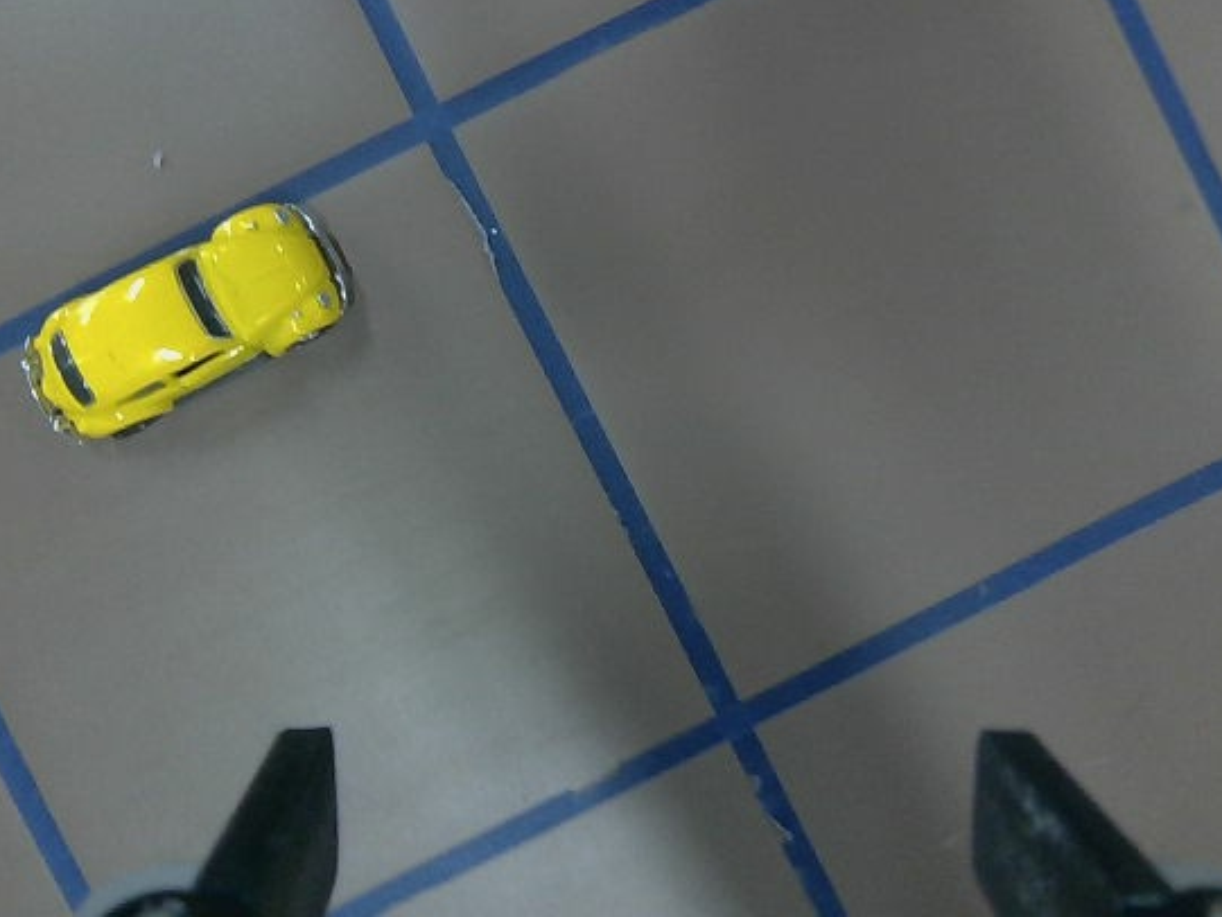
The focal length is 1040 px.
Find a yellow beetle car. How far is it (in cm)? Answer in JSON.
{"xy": [111, 362], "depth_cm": 35.1}
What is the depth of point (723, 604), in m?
0.382
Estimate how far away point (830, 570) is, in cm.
38.2
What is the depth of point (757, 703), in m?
0.383
